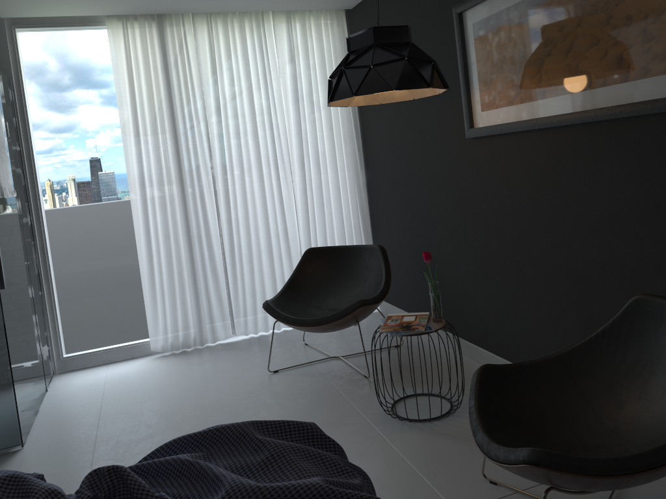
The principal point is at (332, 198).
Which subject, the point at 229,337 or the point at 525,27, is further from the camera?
the point at 229,337

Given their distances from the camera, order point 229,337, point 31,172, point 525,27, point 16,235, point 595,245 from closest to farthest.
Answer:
point 595,245 → point 525,27 → point 16,235 → point 31,172 → point 229,337

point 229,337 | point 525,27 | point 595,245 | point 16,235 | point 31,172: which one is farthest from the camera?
point 229,337

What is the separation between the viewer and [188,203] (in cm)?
433

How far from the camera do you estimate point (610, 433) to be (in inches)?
74.6

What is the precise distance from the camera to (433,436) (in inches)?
103

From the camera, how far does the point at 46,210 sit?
13.5 ft

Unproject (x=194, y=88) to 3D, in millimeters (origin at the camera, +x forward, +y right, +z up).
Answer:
(4309, -1037, 823)

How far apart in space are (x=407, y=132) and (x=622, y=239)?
74.0 inches

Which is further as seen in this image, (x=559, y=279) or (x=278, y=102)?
(x=278, y=102)

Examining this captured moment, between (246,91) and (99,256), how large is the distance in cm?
165

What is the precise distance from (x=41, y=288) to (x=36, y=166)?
856mm

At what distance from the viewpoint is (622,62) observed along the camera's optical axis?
2.16 metres

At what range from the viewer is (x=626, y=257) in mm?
2274

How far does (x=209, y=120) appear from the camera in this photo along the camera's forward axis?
4.33 m

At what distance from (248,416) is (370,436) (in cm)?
73

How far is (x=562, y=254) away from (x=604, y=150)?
0.55 m

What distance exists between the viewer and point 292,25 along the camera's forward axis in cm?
455

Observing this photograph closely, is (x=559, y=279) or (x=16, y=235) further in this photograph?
(x=16, y=235)

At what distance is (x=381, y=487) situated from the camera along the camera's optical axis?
2255 millimetres

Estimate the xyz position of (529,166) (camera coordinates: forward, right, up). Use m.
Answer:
(2.77, 0.94, 0.15)

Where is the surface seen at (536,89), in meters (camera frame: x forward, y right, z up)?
(2.63, 0.93, 0.50)

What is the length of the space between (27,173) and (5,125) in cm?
51
